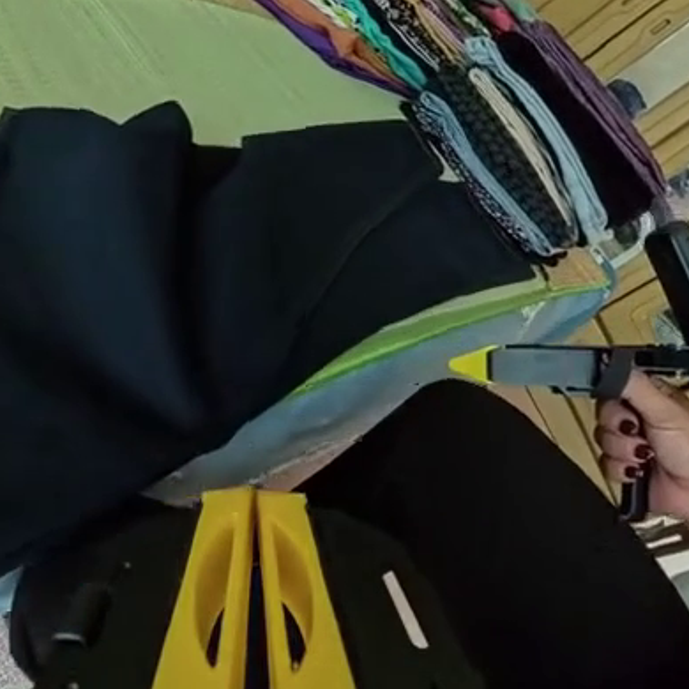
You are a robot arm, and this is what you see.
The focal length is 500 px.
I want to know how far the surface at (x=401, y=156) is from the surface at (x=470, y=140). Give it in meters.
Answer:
0.273m
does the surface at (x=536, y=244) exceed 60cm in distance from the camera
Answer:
yes
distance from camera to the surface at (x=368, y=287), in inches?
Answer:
24.2in
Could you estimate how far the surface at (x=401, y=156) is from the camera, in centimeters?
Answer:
99.1cm
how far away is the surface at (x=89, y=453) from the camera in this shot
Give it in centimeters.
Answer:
26.7cm
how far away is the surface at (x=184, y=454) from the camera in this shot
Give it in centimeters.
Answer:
31.4cm
